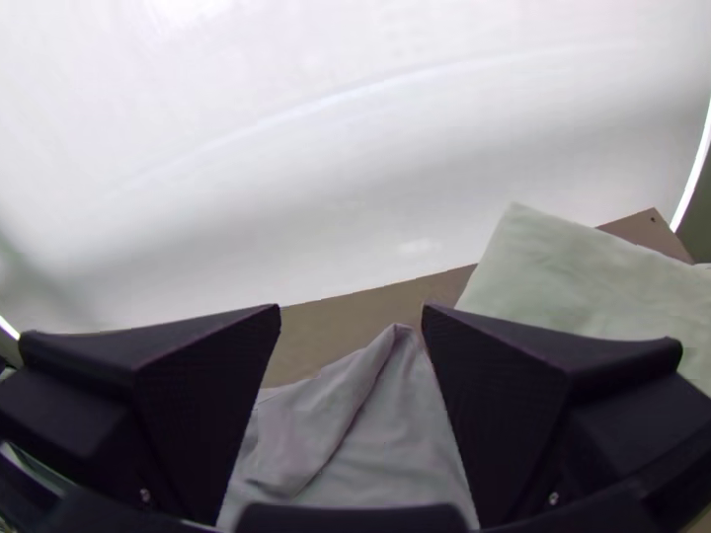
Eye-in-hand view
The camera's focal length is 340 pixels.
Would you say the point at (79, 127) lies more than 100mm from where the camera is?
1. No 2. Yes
2
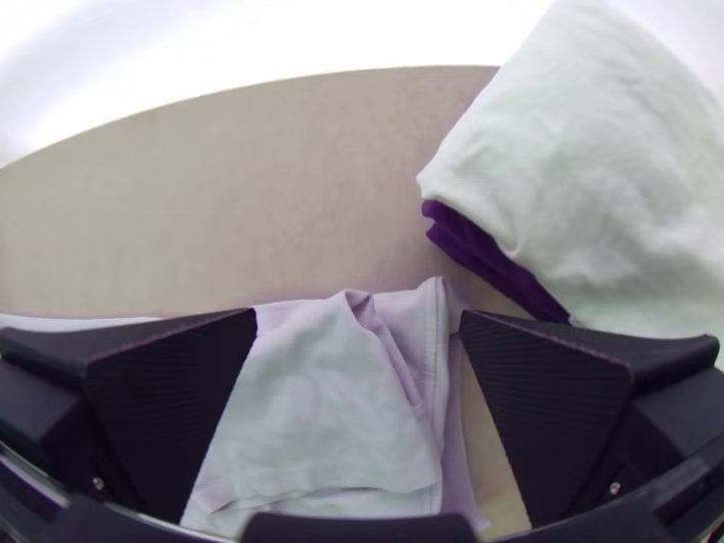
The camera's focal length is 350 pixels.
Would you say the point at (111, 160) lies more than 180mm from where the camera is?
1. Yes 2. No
1
